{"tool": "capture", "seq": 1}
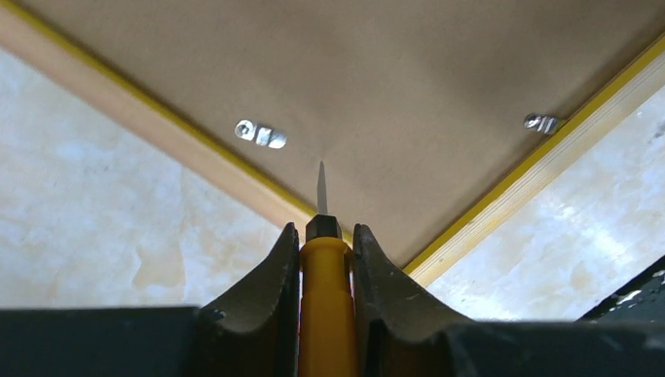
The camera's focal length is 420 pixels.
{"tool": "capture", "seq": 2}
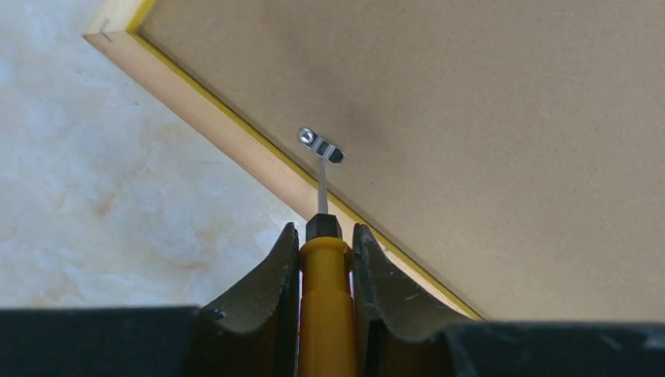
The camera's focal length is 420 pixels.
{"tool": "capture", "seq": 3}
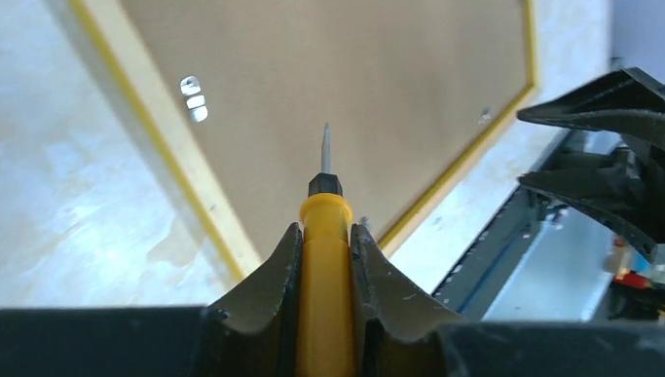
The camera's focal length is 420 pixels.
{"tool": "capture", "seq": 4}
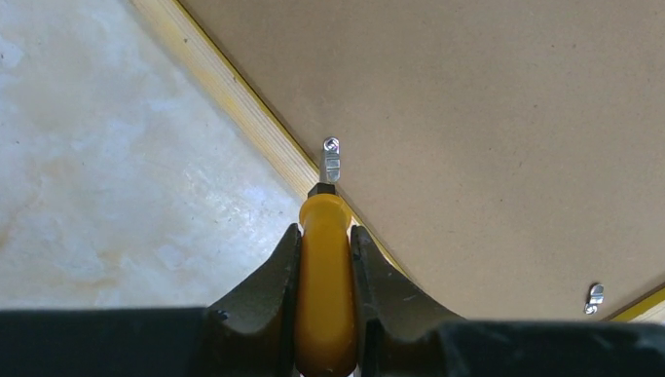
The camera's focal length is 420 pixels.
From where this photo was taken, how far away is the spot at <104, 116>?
21.1cm.
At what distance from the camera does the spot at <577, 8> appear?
20.0cm.
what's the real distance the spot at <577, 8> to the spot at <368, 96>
10.8cm.
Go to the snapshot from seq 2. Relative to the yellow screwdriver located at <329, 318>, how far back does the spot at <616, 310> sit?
10.9cm.
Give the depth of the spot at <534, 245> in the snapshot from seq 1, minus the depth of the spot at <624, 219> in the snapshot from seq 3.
-5.6cm.
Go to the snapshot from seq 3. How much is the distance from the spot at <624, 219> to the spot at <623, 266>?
87.8cm.
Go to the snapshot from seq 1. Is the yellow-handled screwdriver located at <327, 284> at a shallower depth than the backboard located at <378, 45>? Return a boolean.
True
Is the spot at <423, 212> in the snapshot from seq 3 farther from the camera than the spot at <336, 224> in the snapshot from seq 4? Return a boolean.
True
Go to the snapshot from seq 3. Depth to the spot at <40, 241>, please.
20.0cm.
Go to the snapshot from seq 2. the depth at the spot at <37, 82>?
20.9cm.
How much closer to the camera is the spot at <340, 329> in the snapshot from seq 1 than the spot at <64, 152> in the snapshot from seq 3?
10.6cm.
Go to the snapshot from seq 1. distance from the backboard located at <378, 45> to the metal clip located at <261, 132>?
6.6cm.
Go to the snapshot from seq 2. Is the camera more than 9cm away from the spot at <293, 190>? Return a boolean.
True
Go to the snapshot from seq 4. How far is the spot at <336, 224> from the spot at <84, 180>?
16.1cm.
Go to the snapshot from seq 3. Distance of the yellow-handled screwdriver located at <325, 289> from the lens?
10.7cm.
